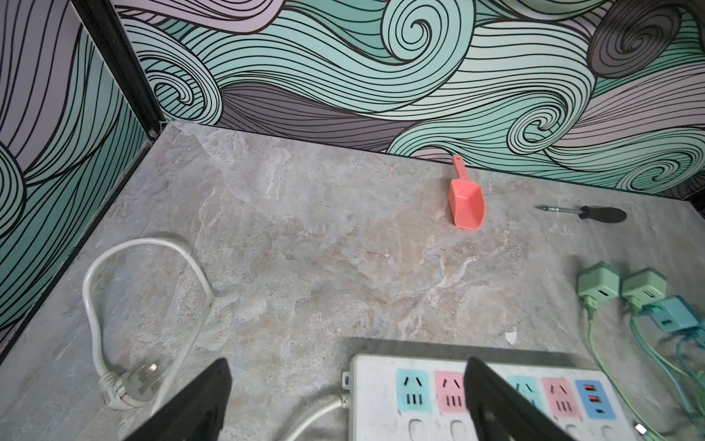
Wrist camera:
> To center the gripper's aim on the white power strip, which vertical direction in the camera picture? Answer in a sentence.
For the jaws to point directly at the white power strip, the camera frame direction is down.
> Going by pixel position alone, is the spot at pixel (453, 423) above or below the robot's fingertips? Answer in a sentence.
The spot at pixel (453, 423) appears below the robot's fingertips in the image.
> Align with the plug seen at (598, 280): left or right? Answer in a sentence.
From the hand's current position, the plug seen at (598, 280) is to the right.
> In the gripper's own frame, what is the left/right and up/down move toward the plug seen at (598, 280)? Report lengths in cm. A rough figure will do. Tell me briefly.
Move the gripper 37 cm right and 14 cm down.
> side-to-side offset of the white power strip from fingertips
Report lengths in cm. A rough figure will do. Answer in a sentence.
Measured left/right from the fingertips, the white power strip sits 6 cm right.
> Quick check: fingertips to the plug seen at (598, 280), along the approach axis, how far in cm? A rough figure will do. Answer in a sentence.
Ignoring sideways offset, the plug seen at (598, 280) is ahead of the fingertips along the tool axis by 22 cm.
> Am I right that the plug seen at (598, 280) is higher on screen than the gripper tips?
Yes.
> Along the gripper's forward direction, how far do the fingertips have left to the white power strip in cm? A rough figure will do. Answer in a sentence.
Ignoring sideways offset, the white power strip is ahead of the fingertips along the tool axis by 9 cm.
